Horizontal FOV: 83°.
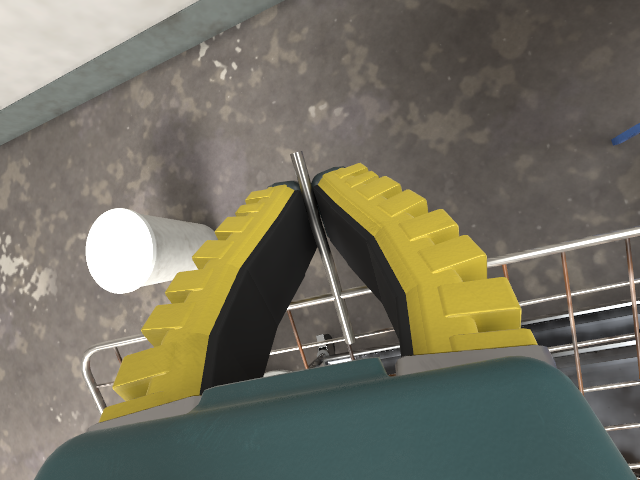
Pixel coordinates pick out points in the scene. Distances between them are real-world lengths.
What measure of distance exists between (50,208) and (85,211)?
0.198 meters

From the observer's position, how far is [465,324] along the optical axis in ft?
0.213

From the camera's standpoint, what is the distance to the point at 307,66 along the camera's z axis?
1.207 m

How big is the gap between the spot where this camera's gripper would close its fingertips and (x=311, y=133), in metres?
1.113

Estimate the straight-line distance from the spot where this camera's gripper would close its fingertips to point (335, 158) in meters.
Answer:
1.066

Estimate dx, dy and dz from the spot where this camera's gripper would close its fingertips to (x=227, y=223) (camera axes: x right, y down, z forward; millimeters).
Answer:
(-29, 6, -21)

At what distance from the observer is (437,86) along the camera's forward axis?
108.2 cm

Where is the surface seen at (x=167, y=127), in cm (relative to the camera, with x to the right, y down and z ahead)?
(-57.6, -42.5, 137.4)

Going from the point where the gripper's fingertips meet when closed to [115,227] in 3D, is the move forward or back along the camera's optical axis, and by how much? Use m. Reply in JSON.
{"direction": "forward", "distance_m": 0.854}

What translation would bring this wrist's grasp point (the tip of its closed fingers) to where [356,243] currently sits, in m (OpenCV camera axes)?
(0.012, 0.012, -0.034)

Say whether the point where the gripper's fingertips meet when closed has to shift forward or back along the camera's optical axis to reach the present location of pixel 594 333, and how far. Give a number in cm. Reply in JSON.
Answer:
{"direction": "forward", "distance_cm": 70.6}

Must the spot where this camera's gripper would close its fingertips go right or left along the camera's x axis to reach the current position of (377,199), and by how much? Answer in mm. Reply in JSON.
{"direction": "right", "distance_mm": 18}

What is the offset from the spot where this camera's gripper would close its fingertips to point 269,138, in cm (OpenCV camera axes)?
(-17.1, -33.7, 110.6)

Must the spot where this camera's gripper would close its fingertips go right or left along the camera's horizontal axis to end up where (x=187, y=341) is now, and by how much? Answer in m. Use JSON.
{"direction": "left", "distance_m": 0.028}

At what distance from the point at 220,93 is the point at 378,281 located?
1372mm

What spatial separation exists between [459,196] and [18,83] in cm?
157.0

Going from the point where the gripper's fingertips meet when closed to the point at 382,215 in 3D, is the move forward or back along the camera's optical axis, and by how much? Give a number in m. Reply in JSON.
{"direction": "back", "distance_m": 0.041}

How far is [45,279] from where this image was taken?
1.557 m

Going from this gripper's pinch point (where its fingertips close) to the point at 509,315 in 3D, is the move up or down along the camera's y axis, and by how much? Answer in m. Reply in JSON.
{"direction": "down", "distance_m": 0.025}

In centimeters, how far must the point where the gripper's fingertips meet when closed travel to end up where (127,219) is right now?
98.9
